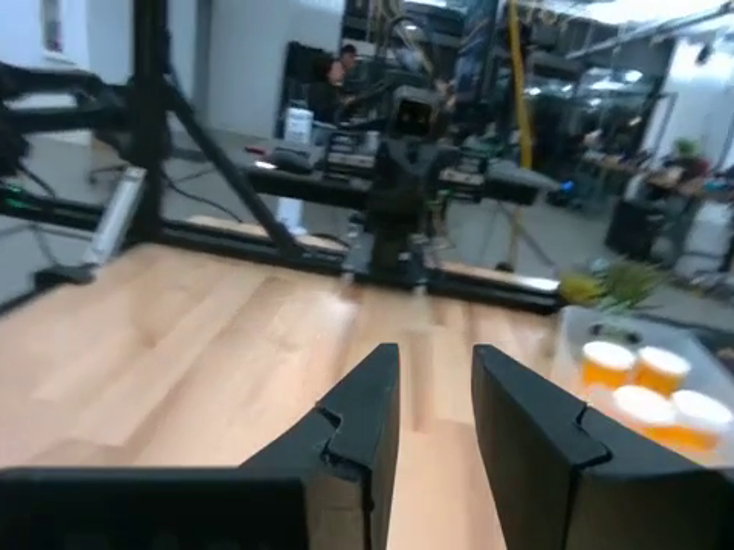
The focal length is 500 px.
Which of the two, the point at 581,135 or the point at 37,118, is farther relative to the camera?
the point at 581,135

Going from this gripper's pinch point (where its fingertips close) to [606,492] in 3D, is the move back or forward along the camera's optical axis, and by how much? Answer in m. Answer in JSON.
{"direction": "back", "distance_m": 0.056}

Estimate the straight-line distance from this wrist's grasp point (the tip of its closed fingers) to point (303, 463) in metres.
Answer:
0.056

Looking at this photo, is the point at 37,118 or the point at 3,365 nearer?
the point at 3,365

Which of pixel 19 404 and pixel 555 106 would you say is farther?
pixel 555 106

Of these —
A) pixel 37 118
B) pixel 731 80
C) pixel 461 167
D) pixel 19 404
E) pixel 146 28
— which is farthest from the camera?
pixel 731 80

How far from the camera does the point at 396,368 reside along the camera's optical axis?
9.2 centimetres

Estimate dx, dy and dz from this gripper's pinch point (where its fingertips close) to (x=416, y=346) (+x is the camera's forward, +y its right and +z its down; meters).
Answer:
(0.460, 0.041, 0.063)

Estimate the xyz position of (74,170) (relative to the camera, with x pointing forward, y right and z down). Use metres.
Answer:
(3.643, -2.096, -0.752)

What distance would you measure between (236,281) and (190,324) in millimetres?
129

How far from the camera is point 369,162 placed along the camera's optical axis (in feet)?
1.799

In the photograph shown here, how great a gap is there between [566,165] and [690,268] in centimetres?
155.4

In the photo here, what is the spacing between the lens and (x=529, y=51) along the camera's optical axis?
4.274 ft

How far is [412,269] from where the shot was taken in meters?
0.738

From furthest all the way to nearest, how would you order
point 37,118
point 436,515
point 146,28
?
point 37,118, point 146,28, point 436,515

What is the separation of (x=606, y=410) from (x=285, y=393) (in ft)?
0.893

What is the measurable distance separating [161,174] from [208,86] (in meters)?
5.203

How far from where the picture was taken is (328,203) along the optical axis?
1.073 m

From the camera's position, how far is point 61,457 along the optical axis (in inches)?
13.26

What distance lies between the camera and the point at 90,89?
79.7 cm

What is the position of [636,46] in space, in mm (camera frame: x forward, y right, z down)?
(4531, 2576, -2179)

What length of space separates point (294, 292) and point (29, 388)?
312 mm

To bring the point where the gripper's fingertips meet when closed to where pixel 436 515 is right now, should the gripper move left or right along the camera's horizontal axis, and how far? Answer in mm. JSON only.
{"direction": "right", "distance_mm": 32}

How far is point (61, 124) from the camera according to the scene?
0.748m

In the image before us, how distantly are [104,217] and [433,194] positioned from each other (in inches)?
19.37

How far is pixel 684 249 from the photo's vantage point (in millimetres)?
4236

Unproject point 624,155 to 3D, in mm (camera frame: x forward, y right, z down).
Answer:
(4812, 2602, -1210)
